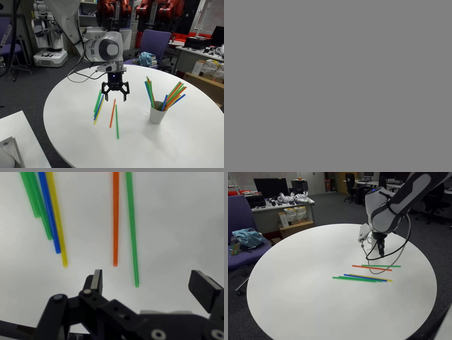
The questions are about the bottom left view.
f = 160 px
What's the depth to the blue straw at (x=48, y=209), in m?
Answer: approximately 0.222m
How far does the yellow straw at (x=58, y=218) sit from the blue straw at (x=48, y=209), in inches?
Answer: approximately 0.7in
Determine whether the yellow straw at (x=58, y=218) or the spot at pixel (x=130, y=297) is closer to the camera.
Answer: the yellow straw at (x=58, y=218)
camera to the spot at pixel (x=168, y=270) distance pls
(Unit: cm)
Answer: approximately 32.1cm
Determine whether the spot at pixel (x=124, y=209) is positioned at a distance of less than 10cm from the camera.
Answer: nope
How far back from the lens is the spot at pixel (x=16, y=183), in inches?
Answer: approximately 8.0in
